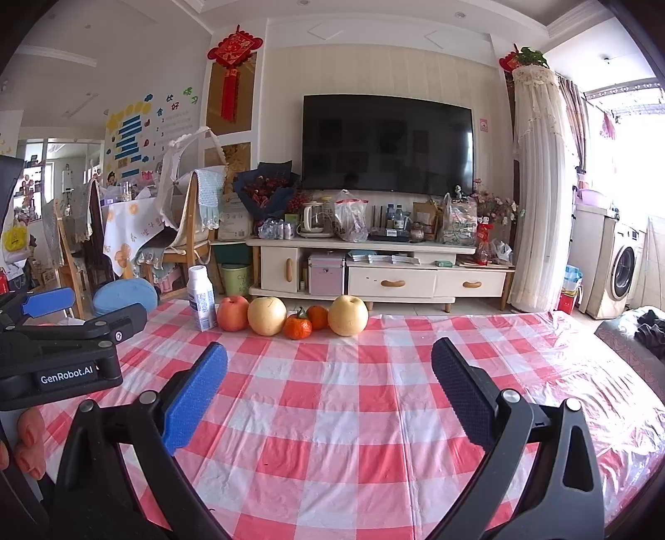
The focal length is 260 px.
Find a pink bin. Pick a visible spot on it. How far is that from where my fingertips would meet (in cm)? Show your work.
Where the fingertips would meet: at (330, 341), depth ≈ 12.9 cm
Pink bin: at (326, 268), depth ≈ 148.8 cm
Ahead = object depth − fingertip depth = 148.8 − 12.9 = 135.9 cm
Right of the fingertips ≈ -1.1 cm
Down from the fingertips ≈ -5.0 cm
Straight-line distance = √(ahead² + right² + down²) = √(135.9² + (-1.1)² + (-5.0)²) = 136.0 cm
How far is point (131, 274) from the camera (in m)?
1.241
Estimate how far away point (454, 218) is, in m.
1.394
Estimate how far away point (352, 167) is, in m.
1.588
